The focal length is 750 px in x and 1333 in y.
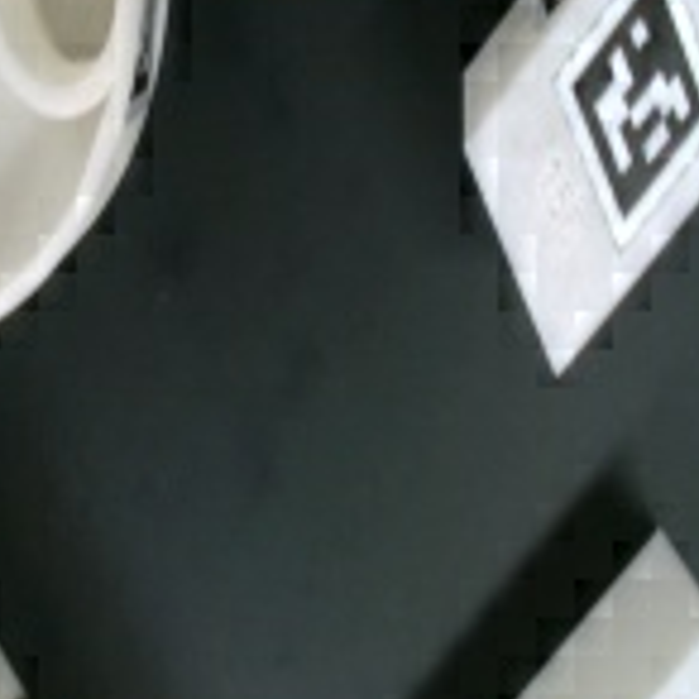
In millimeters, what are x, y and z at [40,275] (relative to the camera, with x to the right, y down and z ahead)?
(-62, -8, 150)

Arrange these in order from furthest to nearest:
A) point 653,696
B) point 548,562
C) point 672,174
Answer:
point 548,562, point 653,696, point 672,174

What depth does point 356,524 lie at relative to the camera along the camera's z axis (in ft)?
0.665

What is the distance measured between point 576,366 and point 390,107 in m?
0.063

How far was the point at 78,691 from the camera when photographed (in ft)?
0.669

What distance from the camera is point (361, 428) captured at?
0.199 m

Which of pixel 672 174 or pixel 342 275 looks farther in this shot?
pixel 342 275

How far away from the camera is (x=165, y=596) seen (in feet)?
0.662

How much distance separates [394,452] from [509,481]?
0.103ft

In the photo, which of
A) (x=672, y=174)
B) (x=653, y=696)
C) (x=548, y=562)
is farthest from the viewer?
(x=548, y=562)

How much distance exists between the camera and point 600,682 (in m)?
0.197

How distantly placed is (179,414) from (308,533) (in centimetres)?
3.9

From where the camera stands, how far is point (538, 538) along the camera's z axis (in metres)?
0.207

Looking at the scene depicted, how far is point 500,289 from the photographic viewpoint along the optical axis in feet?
0.642

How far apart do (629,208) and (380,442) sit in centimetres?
7.0

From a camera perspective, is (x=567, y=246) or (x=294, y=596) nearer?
(x=567, y=246)

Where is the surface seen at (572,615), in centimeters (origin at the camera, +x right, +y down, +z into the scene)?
(6.1, 4.1, 21.2)

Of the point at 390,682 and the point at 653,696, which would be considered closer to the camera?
the point at 653,696

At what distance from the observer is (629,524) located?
0.685ft

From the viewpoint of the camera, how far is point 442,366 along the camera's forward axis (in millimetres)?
198

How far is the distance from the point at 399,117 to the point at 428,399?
42 millimetres

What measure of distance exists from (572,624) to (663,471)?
33mm

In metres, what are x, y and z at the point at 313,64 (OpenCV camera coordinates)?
(-0.009, -0.039, 0.184)
